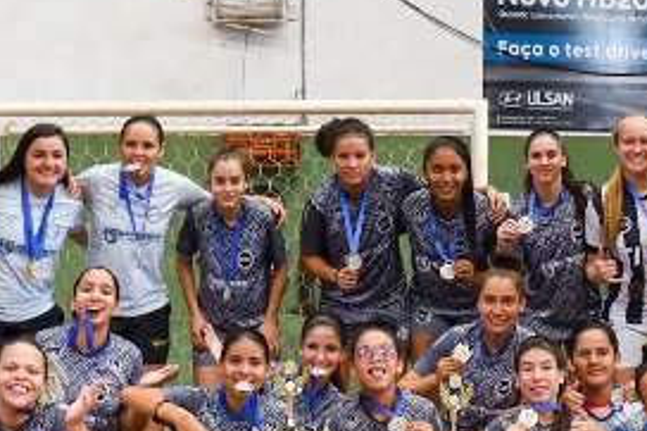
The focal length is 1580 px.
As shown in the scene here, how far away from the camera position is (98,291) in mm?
5632

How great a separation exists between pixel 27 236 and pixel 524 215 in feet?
6.37

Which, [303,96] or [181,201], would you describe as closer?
[181,201]

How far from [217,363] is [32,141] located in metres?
1.11

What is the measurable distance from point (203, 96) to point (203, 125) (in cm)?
351

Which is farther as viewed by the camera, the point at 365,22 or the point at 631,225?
the point at 365,22

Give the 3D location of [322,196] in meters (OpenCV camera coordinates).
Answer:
(0.00, -0.08, 6.54)

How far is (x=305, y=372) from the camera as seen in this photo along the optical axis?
5706mm

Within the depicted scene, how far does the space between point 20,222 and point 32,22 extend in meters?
8.06

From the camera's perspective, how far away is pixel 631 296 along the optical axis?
6.15m

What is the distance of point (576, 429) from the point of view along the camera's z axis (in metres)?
5.15

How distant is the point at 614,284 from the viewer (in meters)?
6.17

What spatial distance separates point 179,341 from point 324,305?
6426 millimetres

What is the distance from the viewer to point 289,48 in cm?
1402

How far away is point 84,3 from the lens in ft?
45.7

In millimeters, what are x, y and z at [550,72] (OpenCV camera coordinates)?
(2058, -1293, 14268)

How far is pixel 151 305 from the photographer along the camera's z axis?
657cm

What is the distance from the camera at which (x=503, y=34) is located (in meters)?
14.3

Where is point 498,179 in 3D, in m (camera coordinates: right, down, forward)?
(1.54, -0.31, 13.86)

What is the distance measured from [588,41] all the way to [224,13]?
3.30m

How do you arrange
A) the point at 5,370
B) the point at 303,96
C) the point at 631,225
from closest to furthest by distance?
the point at 5,370 → the point at 631,225 → the point at 303,96

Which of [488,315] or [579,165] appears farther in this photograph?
[579,165]

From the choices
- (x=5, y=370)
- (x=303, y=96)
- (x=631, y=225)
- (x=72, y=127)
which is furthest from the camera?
(x=303, y=96)
